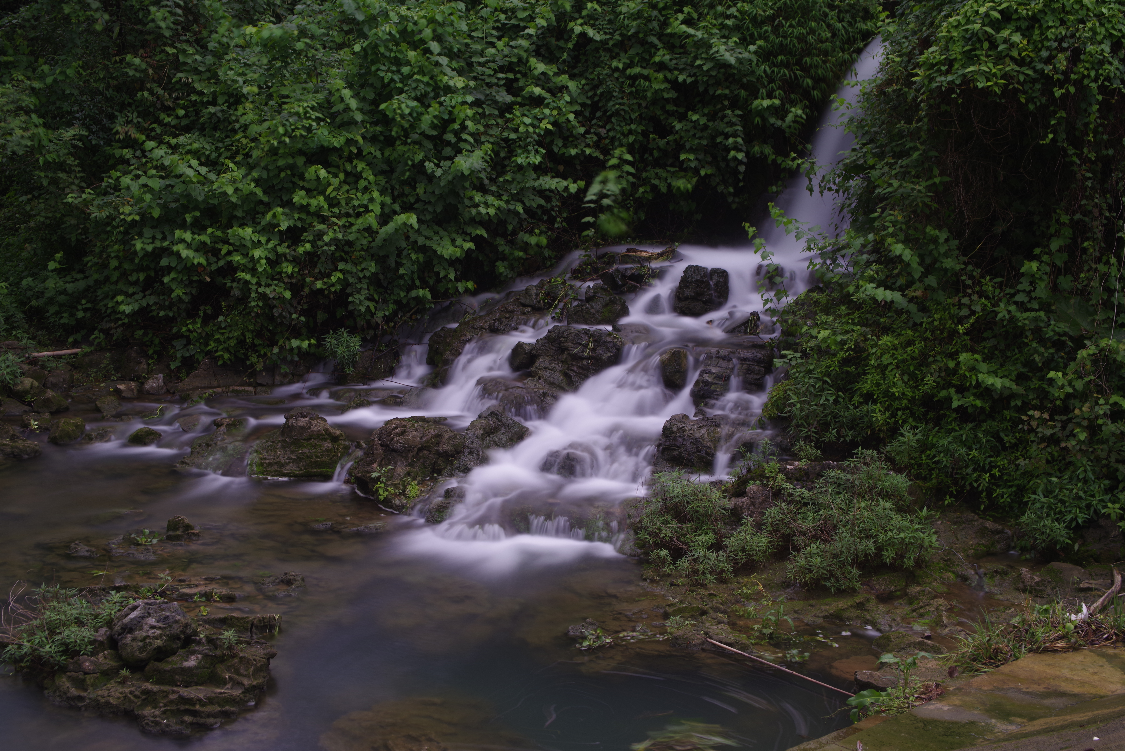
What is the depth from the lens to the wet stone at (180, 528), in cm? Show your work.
Edge pixels: (165, 535), (200, 535)
Physical span parallel to the image plane ~ 19.6 cm
Span in pixels = 200 - 165 = 35 px
Focal length ~ 2130 px
Distance from the camera = focal length * physical span / span in pixels = 2130 * 19.6 / 35 = 1192.8 cm
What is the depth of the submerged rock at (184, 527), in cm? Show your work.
Edge pixels: (165, 534), (199, 534)
Physical span parallel to the image plane ~ 19.4 cm
Span in pixels = 199 - 165 = 34 px
Distance from the camera = focal length * physical span / span in pixels = 2130 * 19.4 / 34 = 1215.4 cm
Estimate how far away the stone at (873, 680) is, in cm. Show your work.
Edge pixels: (853, 679), (897, 681)
Physical span parallel to the image plane ~ 18.4 cm
Span in pixels = sqrt((897 - 853)**2 + (681 - 679)**2) = 44 px
Distance from the camera = focal length * physical span / span in pixels = 2130 * 18.4 / 44 = 890.7 cm
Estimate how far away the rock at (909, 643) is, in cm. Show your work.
Edge pixels: (873, 641), (946, 650)
Physical span parallel to the image plane ~ 32.6 cm
Span in pixels = sqrt((946 - 873)**2 + (650 - 641)**2) = 74 px
Distance from the camera = focal length * physical span / span in pixels = 2130 * 32.6 / 74 = 938.4 cm
